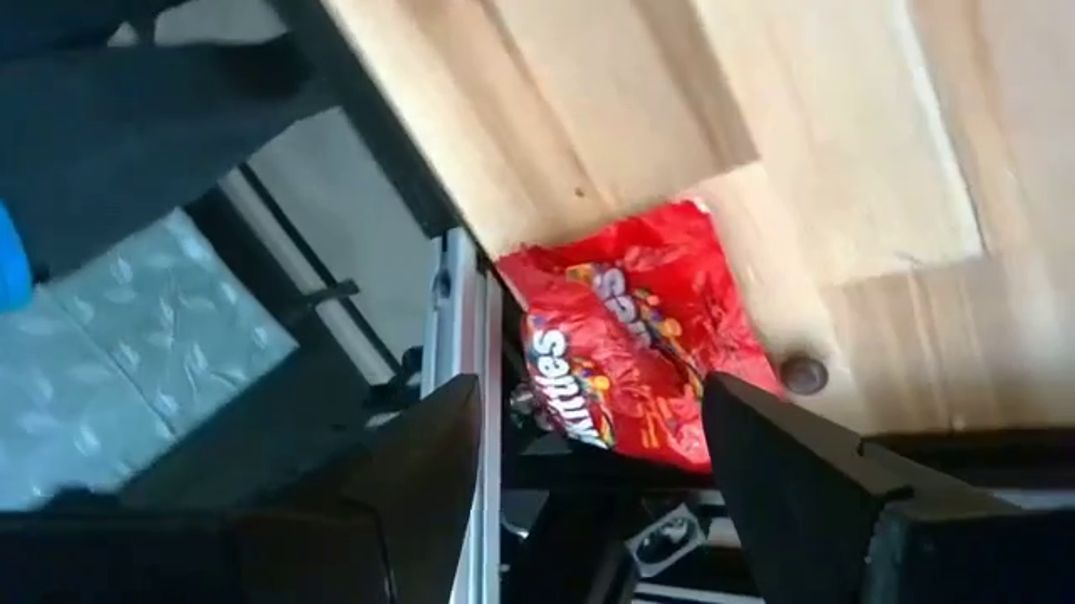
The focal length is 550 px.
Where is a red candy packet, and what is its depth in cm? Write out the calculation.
Location: (635, 324)
Endpoints: (534, 385), (747, 319)
Apparent size = √((747 − 534)² + (385 − 319)²) = 223 px
Actual size ≈ 6.7 cm
Depth = focal length × actual size ÷ apparent size = 550 × 6.7 ÷ 223 = 16.5 cm
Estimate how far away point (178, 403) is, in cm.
139.6
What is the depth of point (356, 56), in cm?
16.5
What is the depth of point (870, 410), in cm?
15.0
